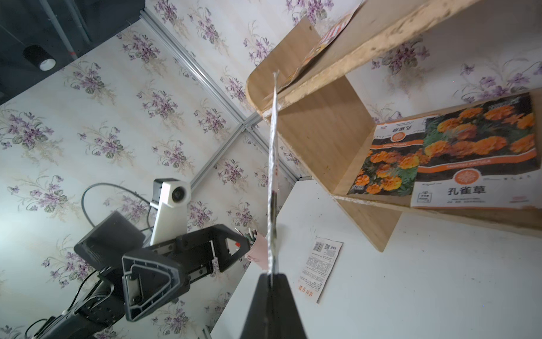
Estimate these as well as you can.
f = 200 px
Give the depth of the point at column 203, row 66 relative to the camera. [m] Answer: I'd estimate 0.840 metres.
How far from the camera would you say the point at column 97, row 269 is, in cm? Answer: 28.1 centimetres, roughly.
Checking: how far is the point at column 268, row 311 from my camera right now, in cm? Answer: About 7.4 centimetres.
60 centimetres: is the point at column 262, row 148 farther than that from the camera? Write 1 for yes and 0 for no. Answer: 1
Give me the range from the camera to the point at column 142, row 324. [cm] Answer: About 69.1 centimetres.
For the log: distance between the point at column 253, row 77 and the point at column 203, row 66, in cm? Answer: Somewhere around 61.5 centimetres.
